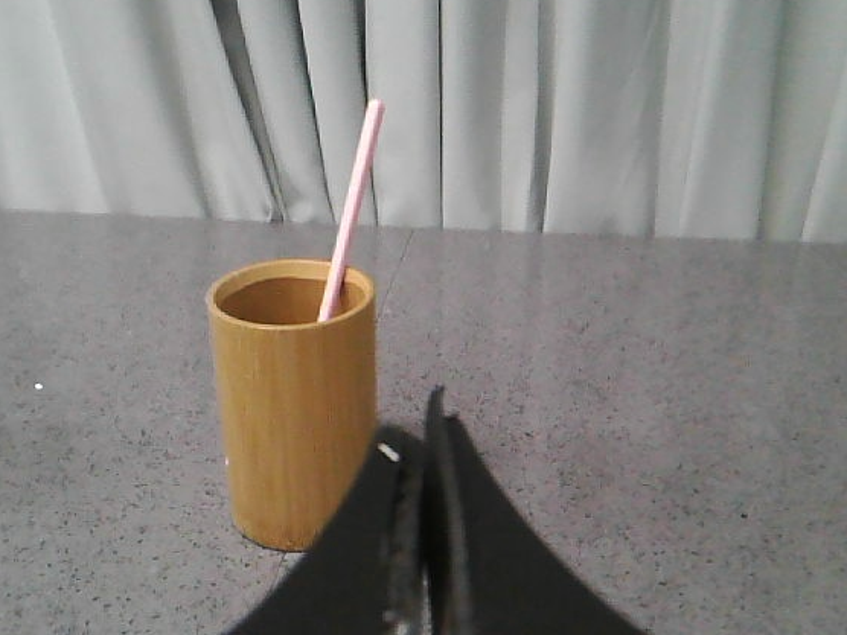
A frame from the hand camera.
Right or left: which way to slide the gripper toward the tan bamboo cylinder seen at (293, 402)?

left

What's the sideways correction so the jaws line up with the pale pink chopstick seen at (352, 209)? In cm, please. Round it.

3 to the left

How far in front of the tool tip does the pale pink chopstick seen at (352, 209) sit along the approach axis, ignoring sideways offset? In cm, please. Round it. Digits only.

26

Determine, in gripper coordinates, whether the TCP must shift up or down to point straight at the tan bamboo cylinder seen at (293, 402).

down

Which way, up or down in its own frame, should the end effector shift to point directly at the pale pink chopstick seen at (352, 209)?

down

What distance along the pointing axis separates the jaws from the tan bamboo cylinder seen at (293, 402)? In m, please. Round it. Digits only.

0.21

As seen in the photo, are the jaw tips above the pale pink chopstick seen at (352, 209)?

no

